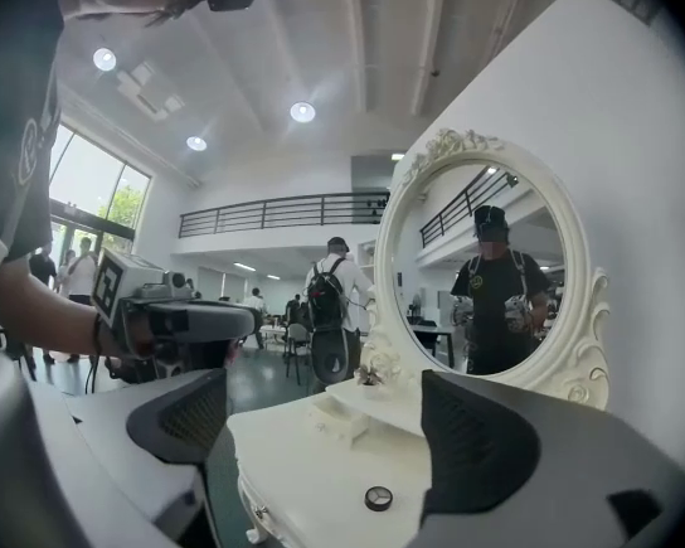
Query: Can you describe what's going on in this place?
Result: This is a bright, high-ceilinged room with a railed upper level, where several people are standing or sitting around in the background. In front is an ornate cream-white dressing table with an oval mirror, which reflects a person in a black shirt and headgear. Dark gripper jaws reach in from the bottom of the view.
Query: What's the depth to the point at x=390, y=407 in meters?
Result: Approximately 0.45 metres.
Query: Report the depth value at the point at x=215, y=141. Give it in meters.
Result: Approximately 3.54 metres.
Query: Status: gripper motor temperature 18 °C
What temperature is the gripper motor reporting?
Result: The gripper motor is reporting 18 °C.
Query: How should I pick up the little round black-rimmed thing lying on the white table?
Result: Grip it gently by its outer rim and lift it straight up so it doesn't scrape the tabletop.
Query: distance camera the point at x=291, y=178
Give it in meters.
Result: Approximately 4.19 metres.
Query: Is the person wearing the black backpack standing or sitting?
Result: Standing
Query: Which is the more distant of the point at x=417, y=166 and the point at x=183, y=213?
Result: The point at x=183, y=213.
